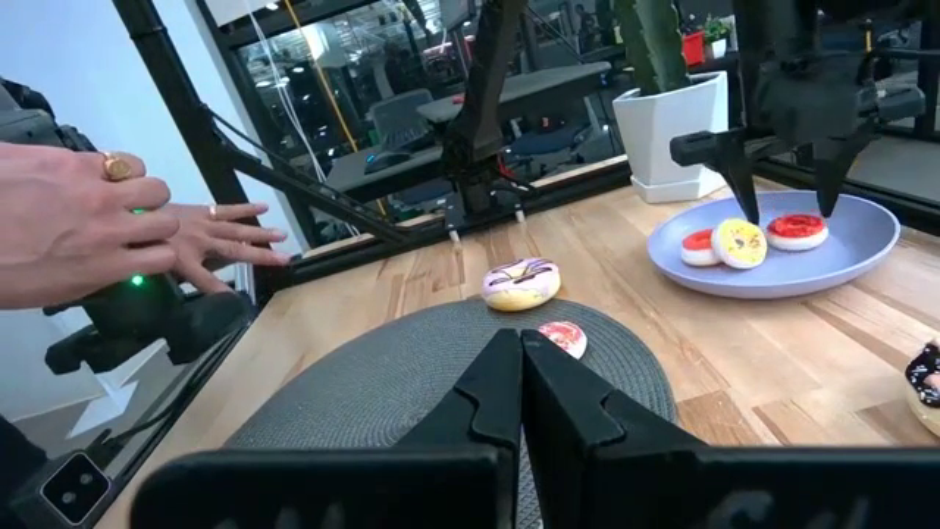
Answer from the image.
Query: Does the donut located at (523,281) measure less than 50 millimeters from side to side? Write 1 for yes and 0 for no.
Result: 0
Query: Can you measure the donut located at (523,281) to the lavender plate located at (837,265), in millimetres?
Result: 265
